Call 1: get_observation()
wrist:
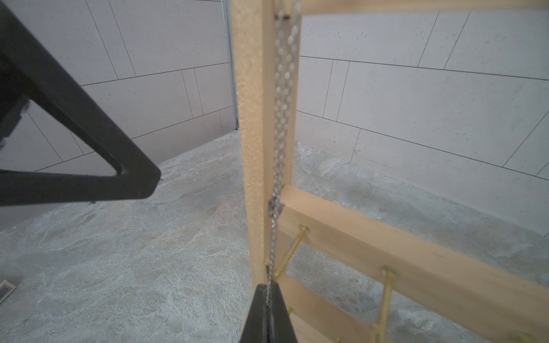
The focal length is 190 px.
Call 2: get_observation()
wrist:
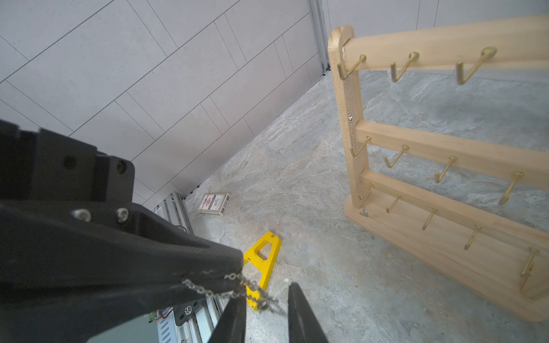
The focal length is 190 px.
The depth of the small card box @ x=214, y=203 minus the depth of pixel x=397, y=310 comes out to 28.8 centimetres.
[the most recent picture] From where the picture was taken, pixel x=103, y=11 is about 44.0 centimetres away.
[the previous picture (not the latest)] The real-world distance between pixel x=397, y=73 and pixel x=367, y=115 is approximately 8.6 centimetres.
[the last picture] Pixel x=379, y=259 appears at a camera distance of 31.5 centimetres.
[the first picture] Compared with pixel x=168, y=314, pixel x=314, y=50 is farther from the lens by 21.2 centimetres.
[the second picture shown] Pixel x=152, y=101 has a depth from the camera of 55.8 centimetres.
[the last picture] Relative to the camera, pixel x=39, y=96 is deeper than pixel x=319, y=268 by 9.5 centimetres.
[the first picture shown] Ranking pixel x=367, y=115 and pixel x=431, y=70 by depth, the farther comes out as pixel x=367, y=115.
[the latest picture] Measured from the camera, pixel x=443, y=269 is 26.6 centimetres away.
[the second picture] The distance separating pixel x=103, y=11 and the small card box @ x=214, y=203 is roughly 49.1 centimetres.
